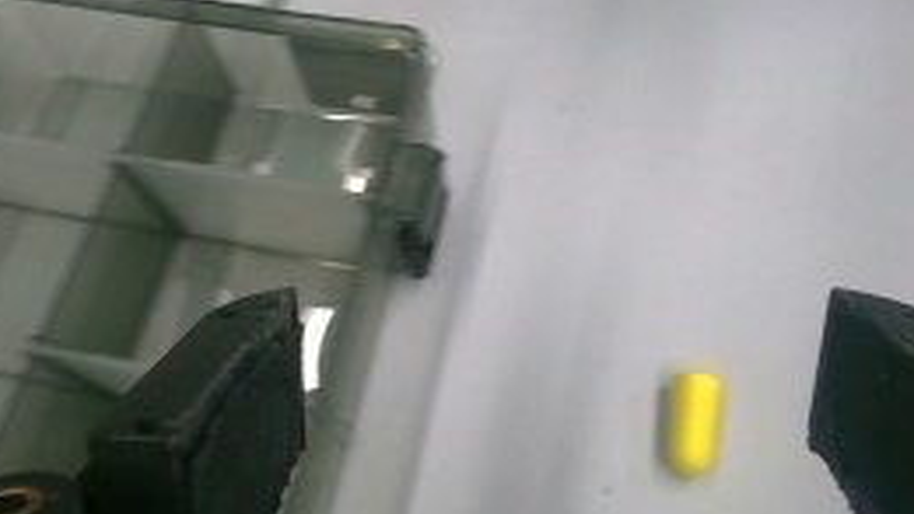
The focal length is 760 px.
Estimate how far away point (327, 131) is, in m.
0.229
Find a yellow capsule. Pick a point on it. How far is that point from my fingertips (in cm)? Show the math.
Where the fingertips would meet: pixel (558, 340), depth ≈ 11.4 cm
Yellow capsule: pixel (695, 424), depth ≈ 18.4 cm
Ahead = object depth − fingertip depth = 18.4 − 11.4 = 7.0 cm
Right of the fingertips ≈ 3.9 cm
Down from the fingertips ≈ 2.5 cm
Distance = √(ahead² + right² + down²) = √(7.0² + 3.9² + 2.5²) = 8.4 cm
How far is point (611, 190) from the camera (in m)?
0.221
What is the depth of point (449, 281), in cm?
21.2
